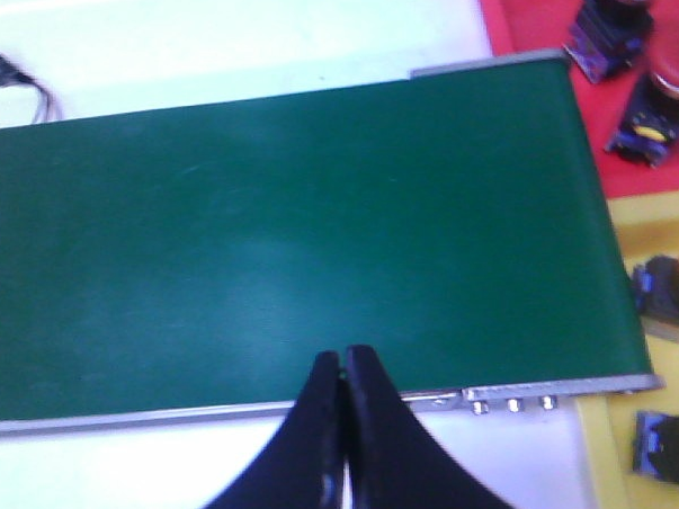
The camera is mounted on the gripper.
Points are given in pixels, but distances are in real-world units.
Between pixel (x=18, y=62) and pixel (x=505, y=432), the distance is 39.1 centimetres.
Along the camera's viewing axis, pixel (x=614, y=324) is 23.0 centimetres out.
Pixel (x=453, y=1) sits 37.3 centimetres from the camera.
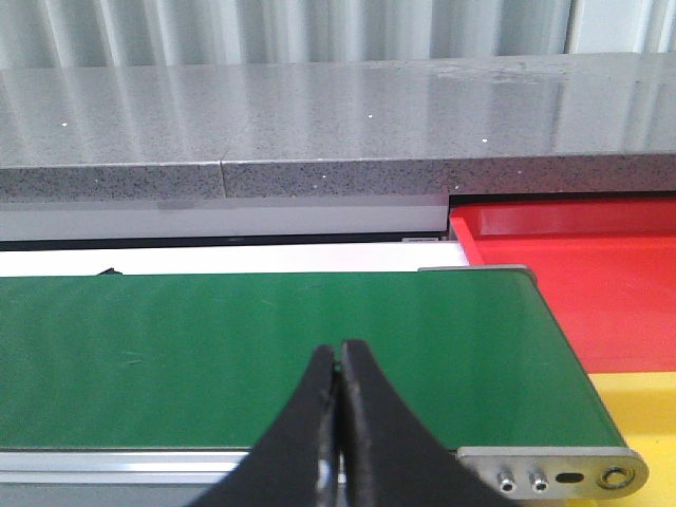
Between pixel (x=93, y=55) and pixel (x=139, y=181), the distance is 61.5 centimetres.
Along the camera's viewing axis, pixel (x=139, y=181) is 50.8 centimetres out.
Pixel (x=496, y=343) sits 28.7 centimetres from the camera.
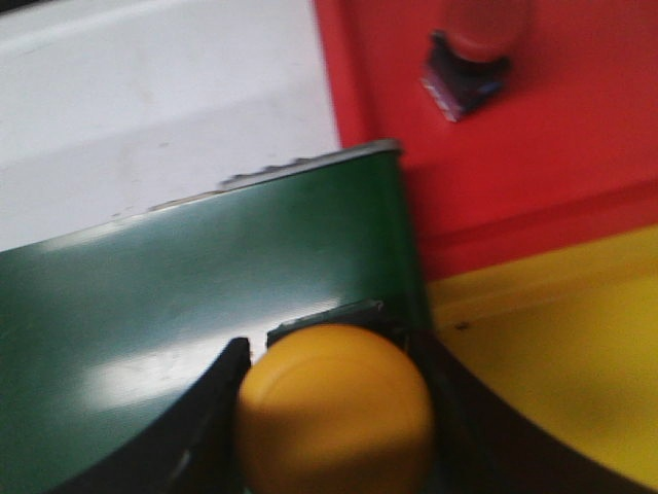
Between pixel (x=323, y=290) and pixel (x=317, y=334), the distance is 12.1 centimetres.
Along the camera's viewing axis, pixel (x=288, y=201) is 21.9 centimetres out.
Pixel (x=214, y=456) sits 7.5 centimetres from the camera.
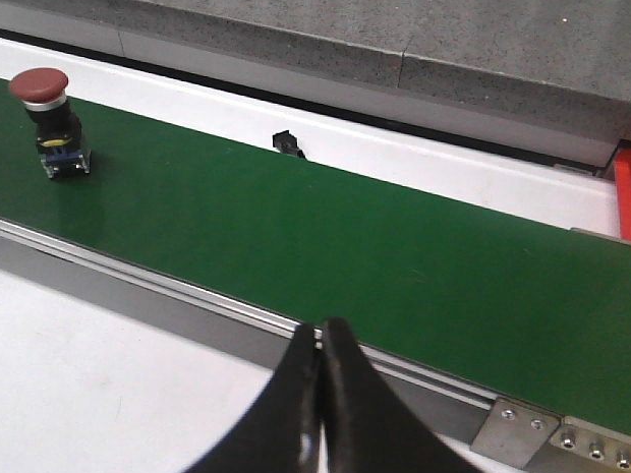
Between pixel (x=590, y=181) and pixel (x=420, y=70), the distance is 20.9 centimetres.
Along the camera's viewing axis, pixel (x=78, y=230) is 34.9 centimetres out.
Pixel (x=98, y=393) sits 34.3 centimetres from the camera.
